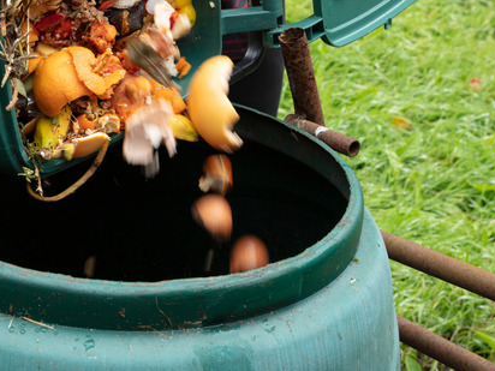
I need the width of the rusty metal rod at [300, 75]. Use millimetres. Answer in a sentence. The width of the rusty metal rod at [300, 75] is 28 millimeters.
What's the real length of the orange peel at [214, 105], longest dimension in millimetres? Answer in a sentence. A ruler laid along the orange peel at [214, 105] would read about 86 millimeters.
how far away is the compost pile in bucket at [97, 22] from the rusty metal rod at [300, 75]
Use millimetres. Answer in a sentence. The straight-line distance between the rusty metal rod at [300, 75] and the compost pile in bucket at [97, 22] is 270 millimeters.
